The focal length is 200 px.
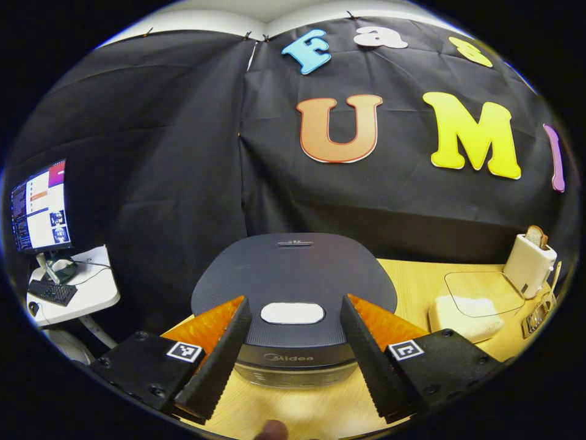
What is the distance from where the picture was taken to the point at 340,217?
1.956 feet

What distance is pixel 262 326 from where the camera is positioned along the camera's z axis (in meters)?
0.13

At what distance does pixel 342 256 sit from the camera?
0.22 m

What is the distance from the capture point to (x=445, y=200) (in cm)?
41.6

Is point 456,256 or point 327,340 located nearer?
point 327,340

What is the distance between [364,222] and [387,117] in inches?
15.20

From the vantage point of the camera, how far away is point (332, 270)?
7.86 inches

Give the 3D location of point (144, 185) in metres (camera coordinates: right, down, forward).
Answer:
(-0.556, -0.148, 0.554)

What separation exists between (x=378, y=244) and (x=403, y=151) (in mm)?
337

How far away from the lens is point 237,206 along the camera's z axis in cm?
77.8

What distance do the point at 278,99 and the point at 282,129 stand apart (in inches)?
6.87

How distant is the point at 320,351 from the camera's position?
0.11 metres

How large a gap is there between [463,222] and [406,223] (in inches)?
7.24

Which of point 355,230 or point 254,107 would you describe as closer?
point 355,230

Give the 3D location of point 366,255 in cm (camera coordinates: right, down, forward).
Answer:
(9.1, 5.0, 22.4)

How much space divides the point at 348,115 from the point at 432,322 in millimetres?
685

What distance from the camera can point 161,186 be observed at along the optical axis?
1.947 feet

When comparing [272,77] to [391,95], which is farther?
[272,77]

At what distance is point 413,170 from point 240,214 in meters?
0.67

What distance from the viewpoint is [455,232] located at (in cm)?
42.2

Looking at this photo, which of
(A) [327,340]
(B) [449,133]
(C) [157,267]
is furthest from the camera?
(C) [157,267]

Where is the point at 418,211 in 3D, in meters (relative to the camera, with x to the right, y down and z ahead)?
(0.354, -0.028, 0.464)

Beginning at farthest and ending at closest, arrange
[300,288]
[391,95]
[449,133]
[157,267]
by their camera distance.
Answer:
1. [157,267]
2. [391,95]
3. [449,133]
4. [300,288]
